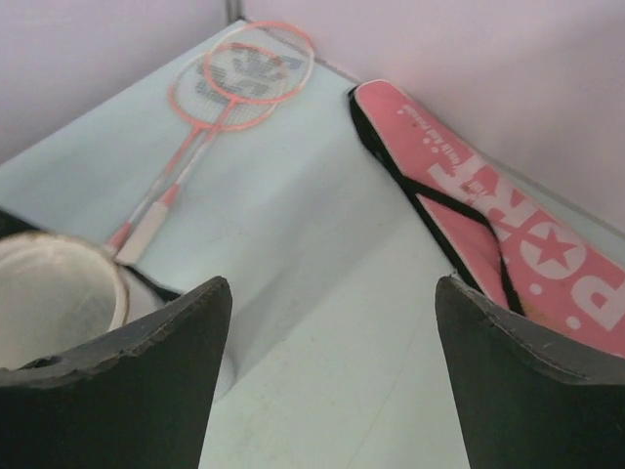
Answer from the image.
Relative to the camera, point (518, 331) sits at a depth of nine centimetres.
The z-distance from the camera to point (206, 405) is twelve centimetres.
In this image, the depth of point (73, 304) is roughly nineteen centimetres.
The z-distance from the camera to point (112, 147) is seventy-one centimetres.
The distance from the camera to point (551, 254) comes out to sixty-four centimetres.
Measured from the camera, point (612, 95) is fifty-eight centimetres away.
